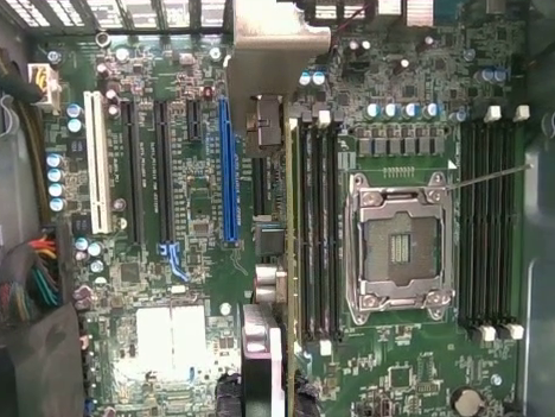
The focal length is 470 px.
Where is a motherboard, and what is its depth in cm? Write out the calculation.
Position in the image: (407, 112)
Edges: (73, 251), (521, 221)
Size in the image = sqrt((521 - 73)^2 + (251 - 221)^2) = 449 px
Physical size: about 30.5 cm
Depth = focal length * physical size / size in the image = 470 * 30.5 / 449 = 31.9 cm
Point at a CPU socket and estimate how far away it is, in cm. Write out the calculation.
Position in the image: (400, 231)
Edges: (397, 187), (399, 309)
Size in the image = sqrt((399 - 397)^2 + (309 - 187)^2) = 122 px
Physical size: about 8.4 cm
Depth = focal length * physical size / size in the image = 470 * 8.4 / 122 = 32.4 cm
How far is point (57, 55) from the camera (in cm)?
28.8
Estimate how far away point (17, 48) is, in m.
0.272
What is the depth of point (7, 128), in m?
0.247
